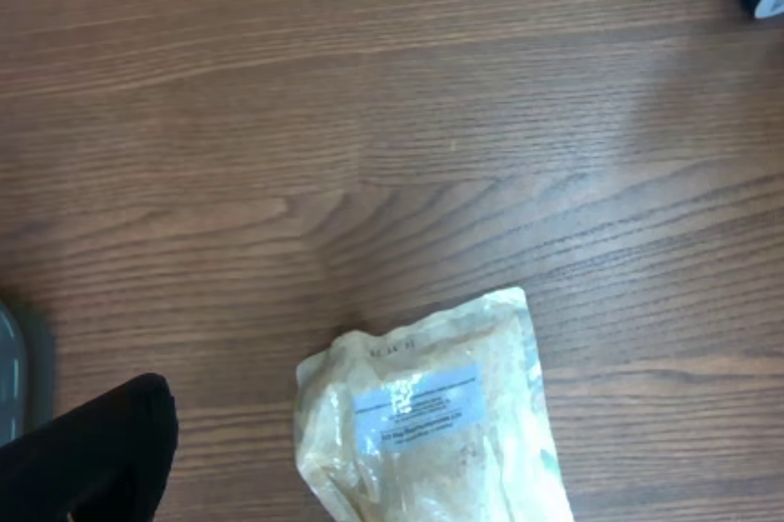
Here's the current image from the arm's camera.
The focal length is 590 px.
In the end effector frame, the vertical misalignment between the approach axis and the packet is 7in down.
